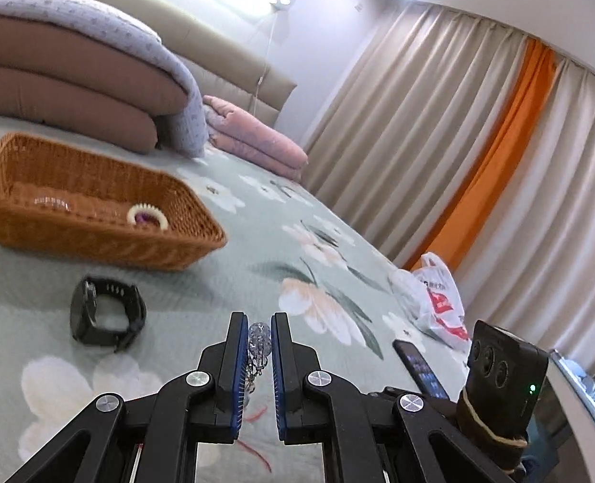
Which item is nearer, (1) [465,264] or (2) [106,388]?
(2) [106,388]

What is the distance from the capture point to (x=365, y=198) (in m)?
2.029

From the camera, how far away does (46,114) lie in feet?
1.339

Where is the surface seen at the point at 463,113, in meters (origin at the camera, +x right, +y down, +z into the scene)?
(1.172, -0.870, 1.672)

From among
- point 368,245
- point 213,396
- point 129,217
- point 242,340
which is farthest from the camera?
point 368,245

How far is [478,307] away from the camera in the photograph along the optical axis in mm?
1522

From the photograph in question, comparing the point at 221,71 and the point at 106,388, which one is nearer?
the point at 106,388

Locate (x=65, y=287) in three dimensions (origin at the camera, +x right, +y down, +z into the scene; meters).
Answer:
(-0.205, 0.041, 0.202)

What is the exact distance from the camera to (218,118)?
1341 mm

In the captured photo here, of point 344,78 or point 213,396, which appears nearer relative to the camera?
point 213,396

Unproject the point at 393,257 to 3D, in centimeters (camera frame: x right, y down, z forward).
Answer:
(63.8, 10.4, 189.2)

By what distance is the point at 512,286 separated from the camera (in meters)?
1.397

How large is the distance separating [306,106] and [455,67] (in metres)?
1.307

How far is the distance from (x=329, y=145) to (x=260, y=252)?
1.997m

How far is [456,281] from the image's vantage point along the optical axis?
5.469 ft

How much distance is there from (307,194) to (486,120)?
1329 mm

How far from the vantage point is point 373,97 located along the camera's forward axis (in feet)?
6.914

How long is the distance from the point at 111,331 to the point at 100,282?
54mm

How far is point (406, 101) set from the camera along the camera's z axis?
1891mm

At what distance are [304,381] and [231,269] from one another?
353mm

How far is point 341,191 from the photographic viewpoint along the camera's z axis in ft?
7.243

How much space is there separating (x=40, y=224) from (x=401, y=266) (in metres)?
1.893

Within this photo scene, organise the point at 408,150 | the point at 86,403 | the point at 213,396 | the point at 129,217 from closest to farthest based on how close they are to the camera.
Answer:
the point at 213,396, the point at 86,403, the point at 129,217, the point at 408,150
